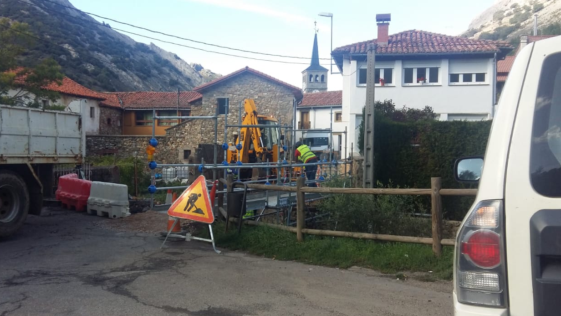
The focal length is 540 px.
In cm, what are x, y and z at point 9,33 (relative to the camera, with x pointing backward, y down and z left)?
(-2283, -537, 1165)

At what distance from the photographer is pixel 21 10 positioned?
200ft

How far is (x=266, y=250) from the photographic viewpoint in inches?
349

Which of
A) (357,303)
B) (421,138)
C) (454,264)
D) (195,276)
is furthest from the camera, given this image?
(421,138)

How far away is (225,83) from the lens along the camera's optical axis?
125 ft

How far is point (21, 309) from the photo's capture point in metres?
5.61

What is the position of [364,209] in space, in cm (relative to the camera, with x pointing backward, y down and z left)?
(-924, 88, -141)

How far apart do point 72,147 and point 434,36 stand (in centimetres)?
2552

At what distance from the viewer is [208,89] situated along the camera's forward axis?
3840 centimetres

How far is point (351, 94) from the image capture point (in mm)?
29850

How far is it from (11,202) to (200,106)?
94.6 feet

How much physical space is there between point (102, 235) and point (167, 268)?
151 inches

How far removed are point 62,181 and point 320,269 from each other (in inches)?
402

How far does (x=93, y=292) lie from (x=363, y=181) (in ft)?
20.5

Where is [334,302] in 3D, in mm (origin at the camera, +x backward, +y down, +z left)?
(-6101, 1613, -607)

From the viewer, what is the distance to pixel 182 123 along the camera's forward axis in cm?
3583

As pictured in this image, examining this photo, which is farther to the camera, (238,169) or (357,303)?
(238,169)

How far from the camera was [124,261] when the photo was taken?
8308 millimetres

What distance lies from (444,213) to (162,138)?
25.3 m

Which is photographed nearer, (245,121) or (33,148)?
(33,148)

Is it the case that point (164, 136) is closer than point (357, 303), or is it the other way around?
point (357, 303)

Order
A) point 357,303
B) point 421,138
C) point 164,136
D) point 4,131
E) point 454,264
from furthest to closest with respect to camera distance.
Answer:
point 164,136 > point 421,138 > point 4,131 > point 357,303 > point 454,264

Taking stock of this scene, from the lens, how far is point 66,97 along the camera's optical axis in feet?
120
